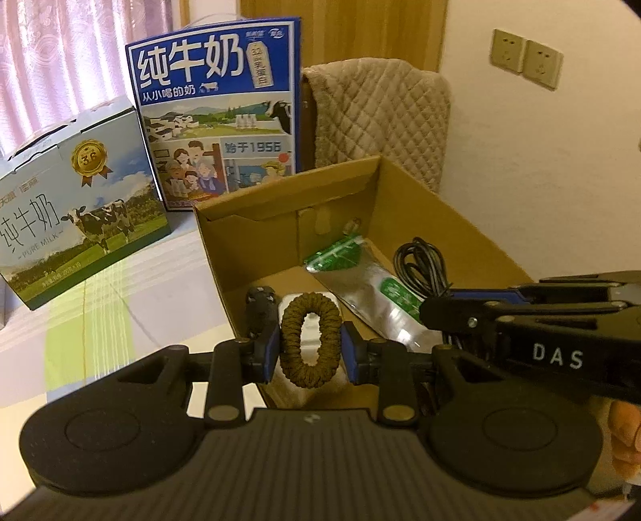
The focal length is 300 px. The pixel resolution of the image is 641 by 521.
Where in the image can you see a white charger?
[310,316]

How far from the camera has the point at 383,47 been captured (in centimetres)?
49.3

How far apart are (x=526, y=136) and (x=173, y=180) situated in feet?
2.288

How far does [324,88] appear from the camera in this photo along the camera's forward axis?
43.3 cm

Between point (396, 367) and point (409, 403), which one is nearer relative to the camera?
point (409, 403)

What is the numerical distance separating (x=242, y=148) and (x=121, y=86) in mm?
977

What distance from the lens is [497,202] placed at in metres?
0.630

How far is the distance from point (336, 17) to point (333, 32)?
0.032 meters

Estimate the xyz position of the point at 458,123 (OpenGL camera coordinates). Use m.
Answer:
(0.368, 0.330, -0.634)

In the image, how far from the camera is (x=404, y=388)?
0.222 ft

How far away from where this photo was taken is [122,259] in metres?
0.375

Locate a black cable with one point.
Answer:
(420,264)

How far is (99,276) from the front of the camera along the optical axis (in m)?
0.352

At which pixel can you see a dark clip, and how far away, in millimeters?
(260, 308), 301 millimeters

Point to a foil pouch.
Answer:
[372,280]

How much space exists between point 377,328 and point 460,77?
0.648m

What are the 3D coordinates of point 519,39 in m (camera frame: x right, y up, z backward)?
(0.432, 0.450, -0.381)

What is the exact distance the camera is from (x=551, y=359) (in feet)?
0.238

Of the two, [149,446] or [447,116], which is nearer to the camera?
[149,446]

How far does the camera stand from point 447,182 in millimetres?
747

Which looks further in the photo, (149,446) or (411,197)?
(411,197)

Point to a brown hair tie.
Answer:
(310, 340)

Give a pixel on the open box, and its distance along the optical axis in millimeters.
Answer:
(452,224), 258 millimeters
